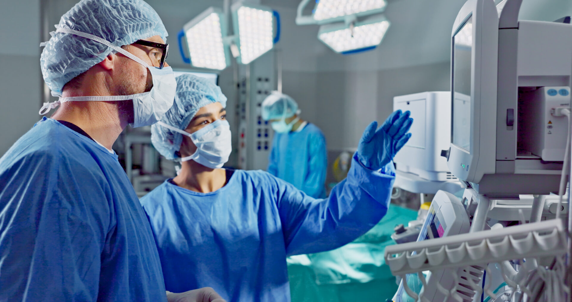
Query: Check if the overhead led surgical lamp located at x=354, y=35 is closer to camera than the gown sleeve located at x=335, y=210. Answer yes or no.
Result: No
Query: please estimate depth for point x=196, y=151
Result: Measured from the camera, point x=196, y=151 is 1.31 m away.
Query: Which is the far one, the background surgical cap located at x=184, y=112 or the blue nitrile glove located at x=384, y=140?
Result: Of the two, the background surgical cap located at x=184, y=112 and the blue nitrile glove located at x=384, y=140, the farther is the background surgical cap.
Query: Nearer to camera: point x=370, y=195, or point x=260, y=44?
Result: Comparing point x=370, y=195 and point x=260, y=44, the smaller distance from the camera belongs to point x=370, y=195.
